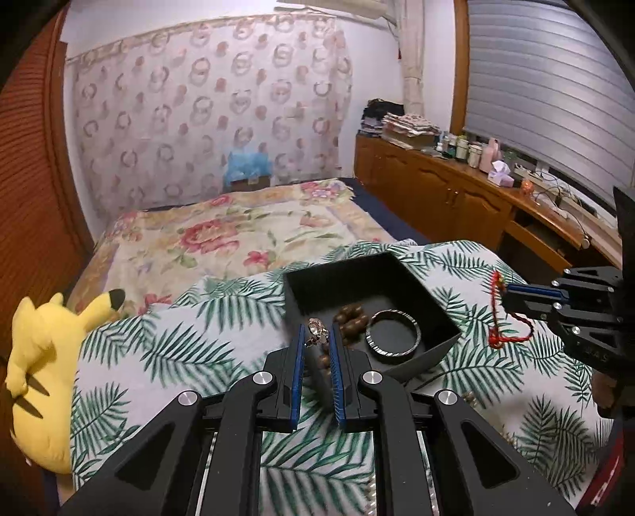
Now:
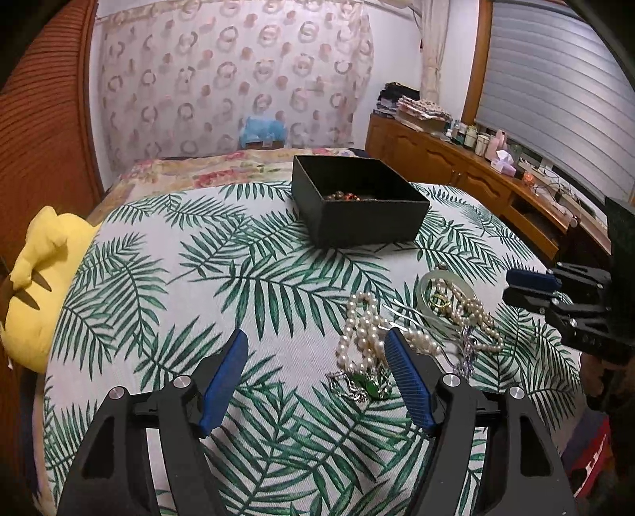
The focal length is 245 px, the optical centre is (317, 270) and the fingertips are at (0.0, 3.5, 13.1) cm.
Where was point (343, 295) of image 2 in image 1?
[363, 472]
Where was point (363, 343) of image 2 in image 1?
out of view
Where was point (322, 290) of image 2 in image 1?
[339, 470]
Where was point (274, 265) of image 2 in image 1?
[283, 444]
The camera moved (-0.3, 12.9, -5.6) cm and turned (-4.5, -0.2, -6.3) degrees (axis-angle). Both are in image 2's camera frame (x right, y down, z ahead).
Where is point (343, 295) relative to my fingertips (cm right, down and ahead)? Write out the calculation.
Same point in image 1: (363, 472)
Lens distortion: too large to triangulate
Estimated depth ≈ 21.0 cm
Right of the camera = (x - centre x) × depth / focal length = (343 - 317) × 21.0 / 245 = 2.2 cm
Down from the camera = (y - centre y) × depth / focal length = (295 - 270) × 21.0 / 245 = 2.1 cm
From the fingertips = (right, down, depth) - fingertips = (2.2, 2.1, 21.0) - (0.0, 3.5, 13.1) = (2.2, -1.4, 7.9) cm
Between the fingers? no
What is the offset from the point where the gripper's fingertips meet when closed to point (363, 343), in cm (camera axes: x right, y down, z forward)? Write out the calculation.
Same point in image 1: out of view, so can't triangulate
Estimated depth ≈ 17.1 cm
Right of the camera ≈ 3.4 cm
Down from the camera ≈ 5.3 cm
From the fingertips = (right, down, depth) - fingertips = (3.4, 5.3, 17.1) - (0.0, 3.5, 13.1) = (3.4, 1.8, 4.0) cm
Between the fingers? no
